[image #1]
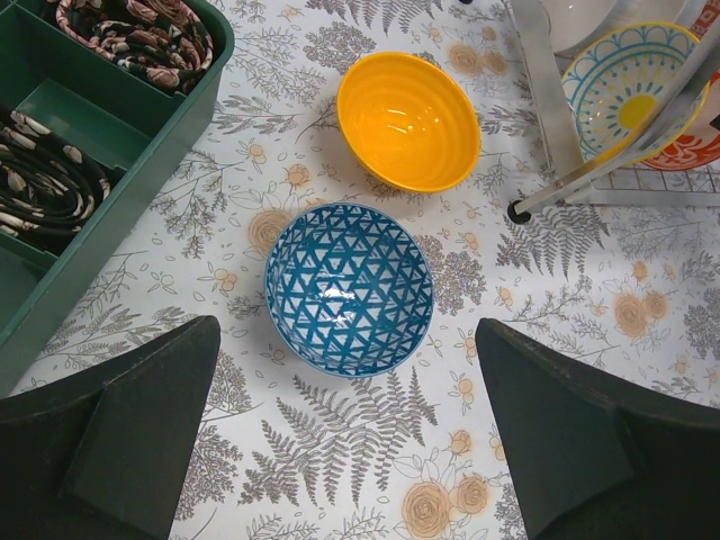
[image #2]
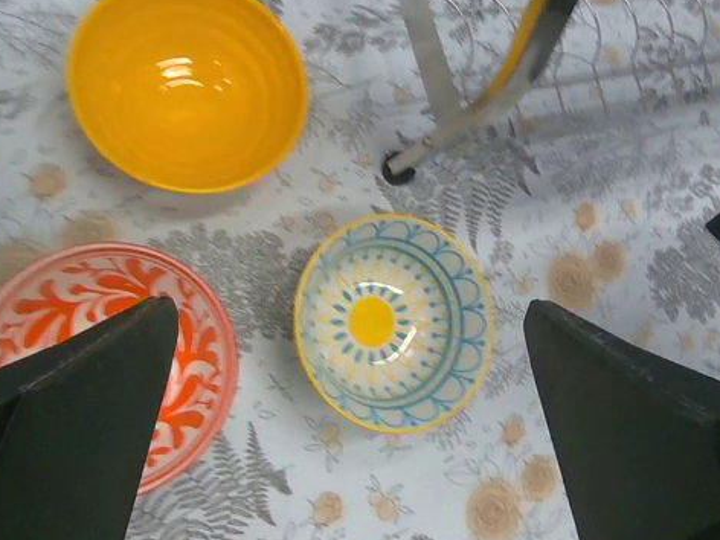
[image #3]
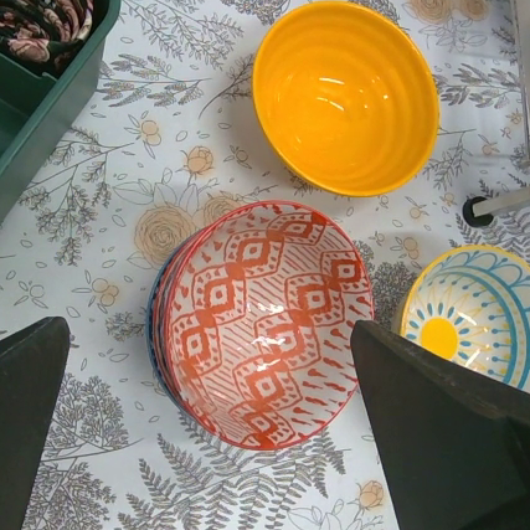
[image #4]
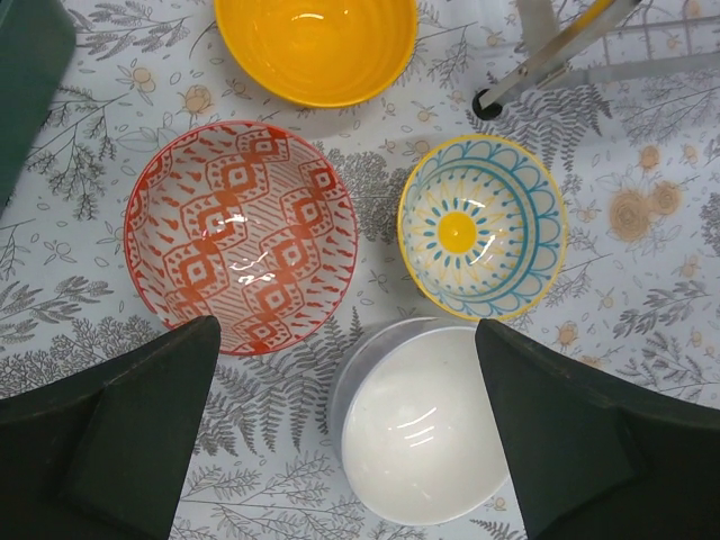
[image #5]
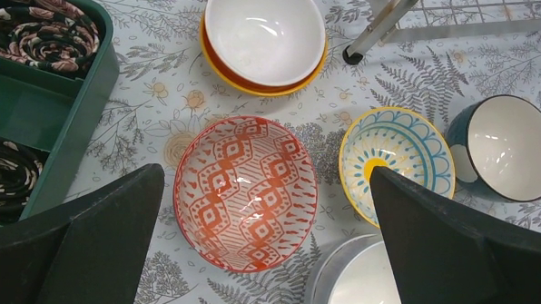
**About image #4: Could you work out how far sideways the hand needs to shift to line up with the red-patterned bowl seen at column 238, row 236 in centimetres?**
left: 6.6

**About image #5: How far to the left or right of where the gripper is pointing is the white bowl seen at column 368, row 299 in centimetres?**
right: 8.9

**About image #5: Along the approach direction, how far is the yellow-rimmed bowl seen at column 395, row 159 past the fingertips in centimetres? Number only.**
14.2

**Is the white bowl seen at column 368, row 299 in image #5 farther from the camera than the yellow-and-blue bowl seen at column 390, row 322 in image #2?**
No

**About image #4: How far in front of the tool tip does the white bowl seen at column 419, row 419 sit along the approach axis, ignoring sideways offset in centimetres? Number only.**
3.3

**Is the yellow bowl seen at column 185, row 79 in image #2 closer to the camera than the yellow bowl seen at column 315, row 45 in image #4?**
No

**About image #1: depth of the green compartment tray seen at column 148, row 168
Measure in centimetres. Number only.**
25.5

